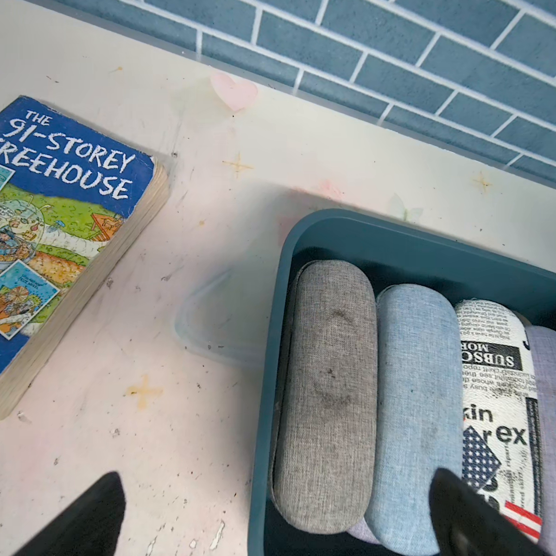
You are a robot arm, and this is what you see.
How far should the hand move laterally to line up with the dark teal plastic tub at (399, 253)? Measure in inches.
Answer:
Right by 4.1 in.
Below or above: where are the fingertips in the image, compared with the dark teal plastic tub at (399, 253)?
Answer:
Below.
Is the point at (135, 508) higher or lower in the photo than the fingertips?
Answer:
Lower.
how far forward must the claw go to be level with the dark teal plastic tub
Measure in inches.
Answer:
Approximately 7.4 in.
